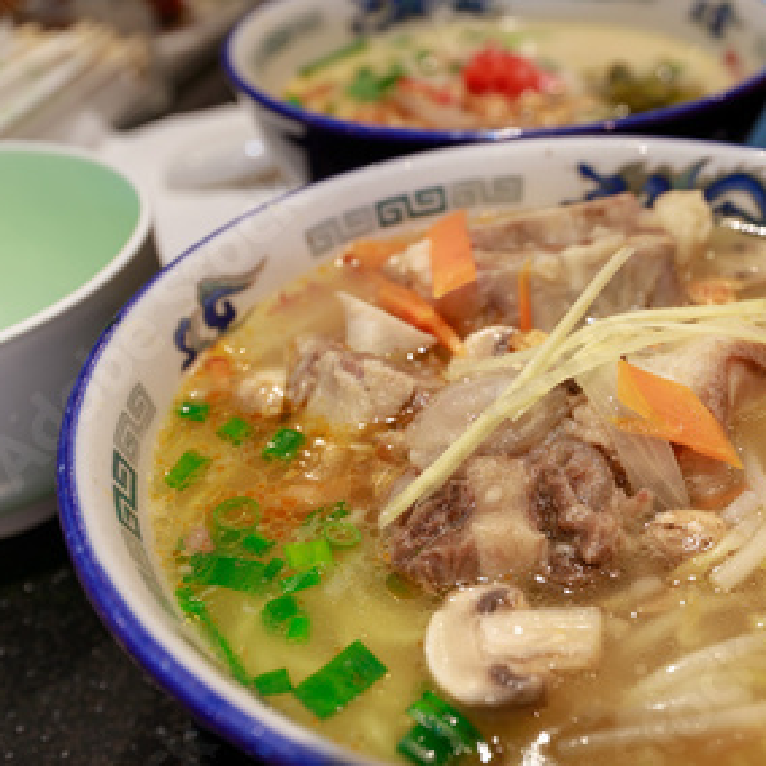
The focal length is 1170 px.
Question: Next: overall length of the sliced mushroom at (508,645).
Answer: 2.9 centimeters

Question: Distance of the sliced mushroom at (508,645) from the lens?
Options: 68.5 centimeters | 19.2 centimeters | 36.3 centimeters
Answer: 19.2 centimeters

